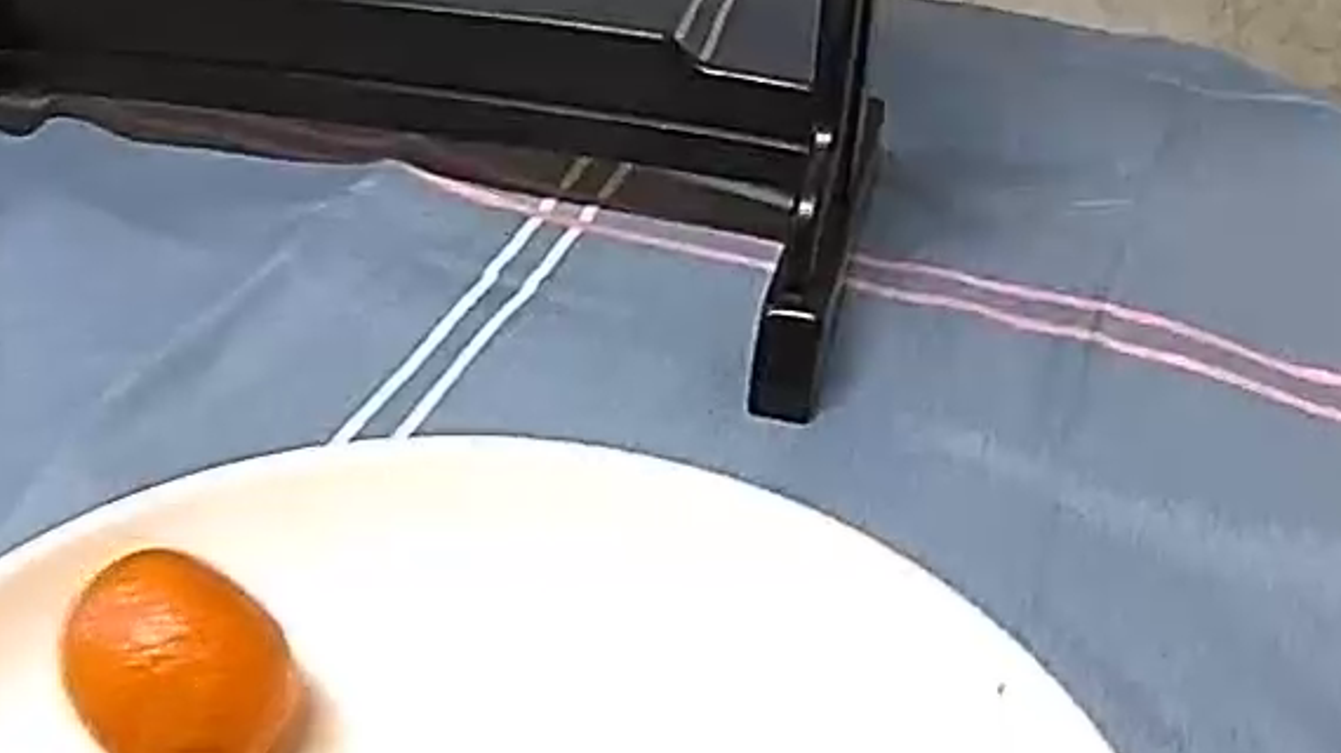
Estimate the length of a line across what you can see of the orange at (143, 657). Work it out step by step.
True size ≈ 4.2 cm
Edge pixels: (59, 657), (290, 657)
Size in the image = 290 − 59 = 231 px
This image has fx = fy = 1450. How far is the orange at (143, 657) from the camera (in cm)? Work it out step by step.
Distance = focal length × true size ÷ size in the image = 1450 × 4.2 ÷ 231 = 26.4 cm
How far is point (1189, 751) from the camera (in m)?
0.272
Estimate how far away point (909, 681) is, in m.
0.266
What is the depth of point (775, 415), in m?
0.372
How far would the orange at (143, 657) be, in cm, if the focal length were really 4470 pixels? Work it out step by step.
Distance = focal length × true size ÷ size in the image = 4470 × 4.2 ÷ 231 = 81.3 cm
